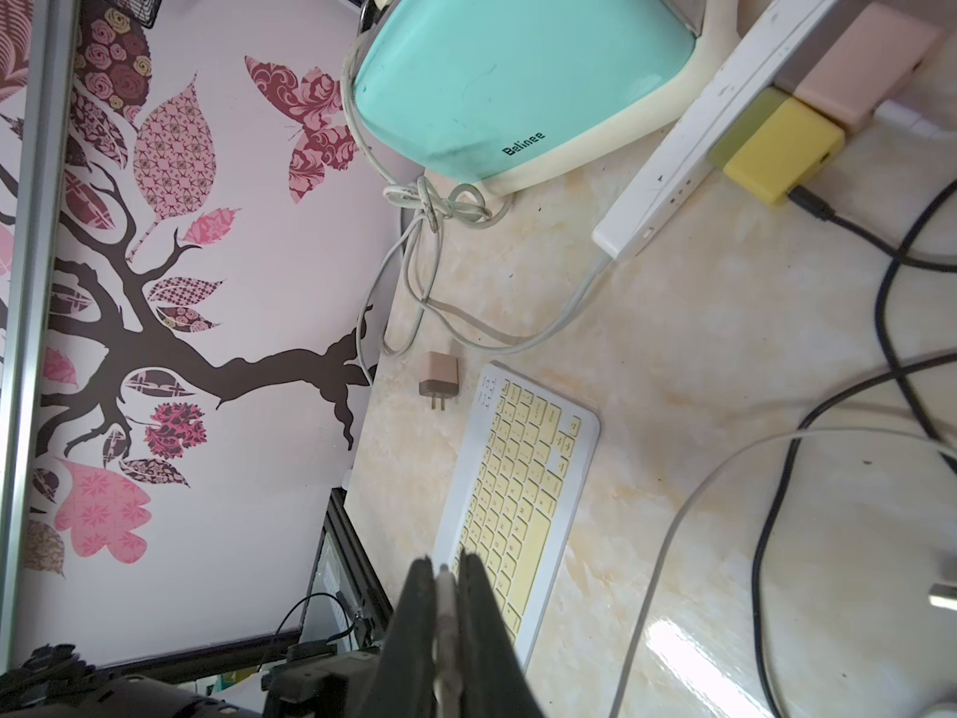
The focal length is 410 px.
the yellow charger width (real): 4.8 cm
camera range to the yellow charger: 21.7 cm
